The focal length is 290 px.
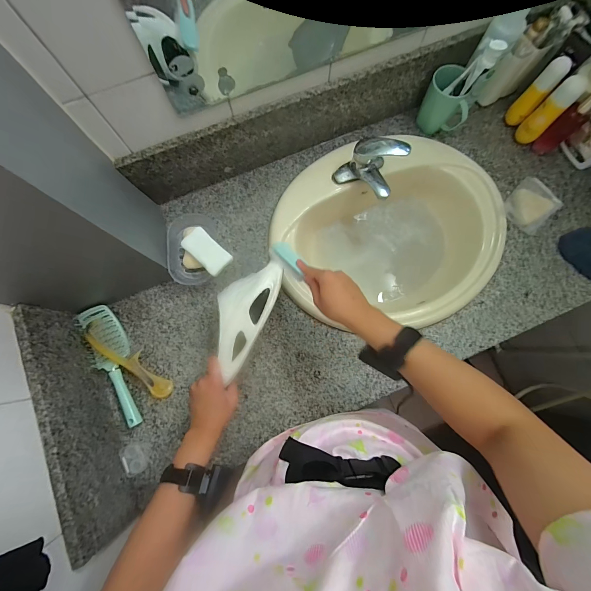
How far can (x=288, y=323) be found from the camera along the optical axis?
618mm

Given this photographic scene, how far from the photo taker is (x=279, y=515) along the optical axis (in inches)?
12.04

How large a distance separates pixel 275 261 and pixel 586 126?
0.727 meters

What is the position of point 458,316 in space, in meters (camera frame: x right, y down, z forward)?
(0.346, 0.045, 0.615)

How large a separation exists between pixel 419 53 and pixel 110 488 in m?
0.994

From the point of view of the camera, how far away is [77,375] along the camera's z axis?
536mm

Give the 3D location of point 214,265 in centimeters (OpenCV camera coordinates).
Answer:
(-16.2, -6.1, 57.7)

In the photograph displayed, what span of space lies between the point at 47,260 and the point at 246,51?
692 mm

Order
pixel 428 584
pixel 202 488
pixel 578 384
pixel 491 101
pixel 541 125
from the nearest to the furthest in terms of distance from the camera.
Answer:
pixel 428 584
pixel 202 488
pixel 541 125
pixel 491 101
pixel 578 384

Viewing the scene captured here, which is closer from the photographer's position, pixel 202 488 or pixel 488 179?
pixel 202 488

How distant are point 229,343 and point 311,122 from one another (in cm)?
49.5

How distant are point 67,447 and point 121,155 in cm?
50.3

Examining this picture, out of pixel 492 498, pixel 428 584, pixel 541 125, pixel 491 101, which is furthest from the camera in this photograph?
pixel 491 101

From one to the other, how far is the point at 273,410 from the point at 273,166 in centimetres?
55.0

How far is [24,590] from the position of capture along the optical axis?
27.6 cm

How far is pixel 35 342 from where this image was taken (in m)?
0.479

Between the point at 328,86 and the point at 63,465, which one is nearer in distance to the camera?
the point at 63,465

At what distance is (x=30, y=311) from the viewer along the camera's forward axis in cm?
49.4

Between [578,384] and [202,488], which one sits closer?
[202,488]

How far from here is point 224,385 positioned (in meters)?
0.501

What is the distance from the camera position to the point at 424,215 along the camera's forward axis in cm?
70.5

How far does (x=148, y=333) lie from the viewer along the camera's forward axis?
614 millimetres

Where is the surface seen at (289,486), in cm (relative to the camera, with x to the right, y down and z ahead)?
(-0.6, 21.2, 32.2)
